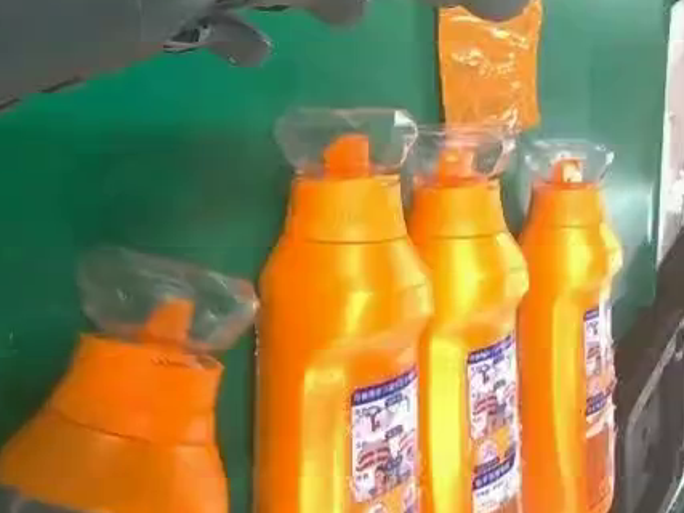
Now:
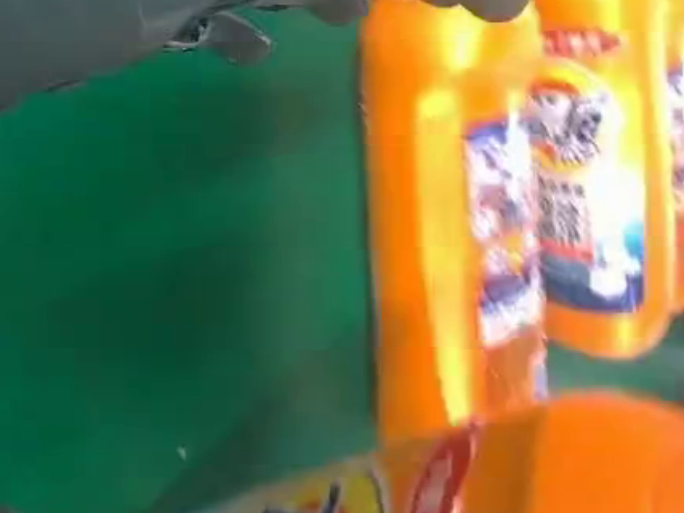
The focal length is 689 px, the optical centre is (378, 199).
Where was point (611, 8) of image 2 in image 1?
[542, 262]
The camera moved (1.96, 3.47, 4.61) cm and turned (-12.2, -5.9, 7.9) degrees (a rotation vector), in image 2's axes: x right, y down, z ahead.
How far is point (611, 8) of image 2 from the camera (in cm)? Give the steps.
Same point in image 1: (542, 262)
Lens distortion: small
Without the rotation = (542, 262) rotated by (12.2, 5.9, -7.9) degrees = (618, 86)
Parallax in y = 86 - 8 = 78 px
Pixels from centre = 86 - 199 = -113 px
Depth = (focal length * move down - pixels from centre * move ahead) / parallax = (689 * 3.47 - (-113) * 4.61) / 78 = (2390.83 - (-520.93)) / 78 = 2911.76 / 78 = 37.3 cm
